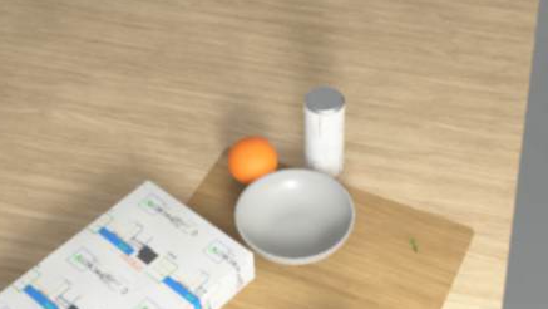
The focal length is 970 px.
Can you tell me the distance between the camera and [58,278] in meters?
1.181

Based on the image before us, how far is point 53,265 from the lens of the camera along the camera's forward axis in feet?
3.919

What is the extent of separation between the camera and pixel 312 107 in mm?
1254

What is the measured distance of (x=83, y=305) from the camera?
115.2cm

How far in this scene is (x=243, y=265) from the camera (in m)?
1.197

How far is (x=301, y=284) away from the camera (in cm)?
122.5

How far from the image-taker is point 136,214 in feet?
4.092

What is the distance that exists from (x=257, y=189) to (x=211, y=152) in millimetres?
124

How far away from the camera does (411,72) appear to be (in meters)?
1.497

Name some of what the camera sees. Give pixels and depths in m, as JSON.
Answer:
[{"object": "bowl", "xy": [295, 216], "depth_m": 1.297}]

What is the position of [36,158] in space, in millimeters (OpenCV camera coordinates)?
(-334, 7, 1390)

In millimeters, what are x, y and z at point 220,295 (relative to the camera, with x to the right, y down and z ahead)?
(-66, 173, 1187)
